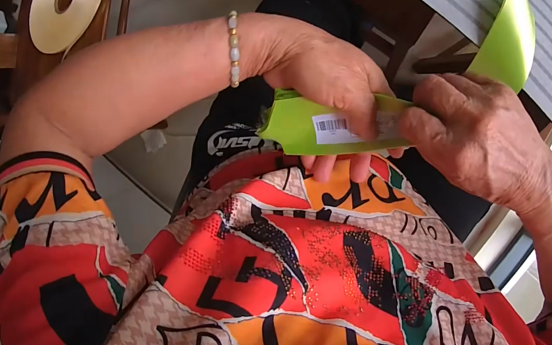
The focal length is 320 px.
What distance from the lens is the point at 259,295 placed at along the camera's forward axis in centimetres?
17.2

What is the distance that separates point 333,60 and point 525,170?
154 millimetres

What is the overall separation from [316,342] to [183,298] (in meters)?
0.081

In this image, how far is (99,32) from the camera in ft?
1.982

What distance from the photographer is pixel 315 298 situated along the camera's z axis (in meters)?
0.193

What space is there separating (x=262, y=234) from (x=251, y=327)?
67mm

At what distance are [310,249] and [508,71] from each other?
0.258m

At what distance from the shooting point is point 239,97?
43.0 centimetres

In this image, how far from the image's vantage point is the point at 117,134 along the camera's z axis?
0.214 metres

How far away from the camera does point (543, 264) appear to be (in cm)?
20.4

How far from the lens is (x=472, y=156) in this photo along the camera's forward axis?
0.545ft

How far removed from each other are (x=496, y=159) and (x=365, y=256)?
0.124 metres

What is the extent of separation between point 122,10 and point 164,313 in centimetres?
86.2

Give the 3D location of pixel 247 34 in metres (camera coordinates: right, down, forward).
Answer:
(-0.022, -0.092, 0.199)

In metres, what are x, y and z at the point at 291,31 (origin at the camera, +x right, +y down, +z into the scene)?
(0.008, -0.095, 0.201)

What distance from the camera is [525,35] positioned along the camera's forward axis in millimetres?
218

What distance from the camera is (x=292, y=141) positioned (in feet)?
0.923

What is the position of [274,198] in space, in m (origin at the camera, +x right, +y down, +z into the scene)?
(-0.001, 0.021, 0.263)
